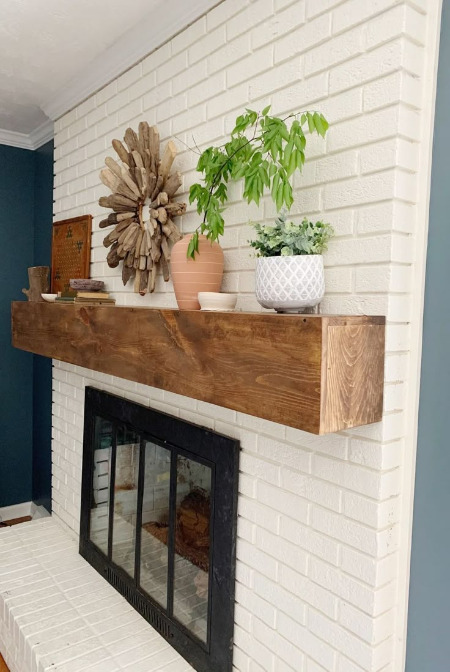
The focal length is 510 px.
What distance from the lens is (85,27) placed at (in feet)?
6.35

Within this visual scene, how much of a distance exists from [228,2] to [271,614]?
180cm

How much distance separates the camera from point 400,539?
1.21 meters

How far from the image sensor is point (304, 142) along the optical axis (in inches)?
45.7

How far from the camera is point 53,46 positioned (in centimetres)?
208

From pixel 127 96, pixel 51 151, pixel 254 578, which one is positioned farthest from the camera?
pixel 51 151

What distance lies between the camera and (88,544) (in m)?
2.35

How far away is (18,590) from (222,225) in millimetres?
1719

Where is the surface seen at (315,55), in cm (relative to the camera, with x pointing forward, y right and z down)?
(128, 23, -70)

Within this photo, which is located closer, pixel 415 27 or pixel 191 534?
pixel 415 27

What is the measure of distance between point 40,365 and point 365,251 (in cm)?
268

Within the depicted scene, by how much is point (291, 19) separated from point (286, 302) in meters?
0.77

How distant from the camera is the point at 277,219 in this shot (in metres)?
1.27

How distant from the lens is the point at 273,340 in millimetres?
1083

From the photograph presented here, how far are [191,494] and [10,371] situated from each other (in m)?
2.10

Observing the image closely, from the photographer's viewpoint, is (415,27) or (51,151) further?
(51,151)

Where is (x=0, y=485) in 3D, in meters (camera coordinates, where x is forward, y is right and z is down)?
(3.34, -1.46, 0.98)

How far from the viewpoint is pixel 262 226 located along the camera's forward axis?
1417 mm

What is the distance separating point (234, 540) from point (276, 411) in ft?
2.18

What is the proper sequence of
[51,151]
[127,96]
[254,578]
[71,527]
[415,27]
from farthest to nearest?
[51,151] > [71,527] > [127,96] > [254,578] > [415,27]

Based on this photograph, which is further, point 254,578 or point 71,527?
point 71,527

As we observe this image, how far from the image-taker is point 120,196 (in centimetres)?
197

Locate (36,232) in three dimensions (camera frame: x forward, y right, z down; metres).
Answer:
(3.37, -1.23, -0.68)
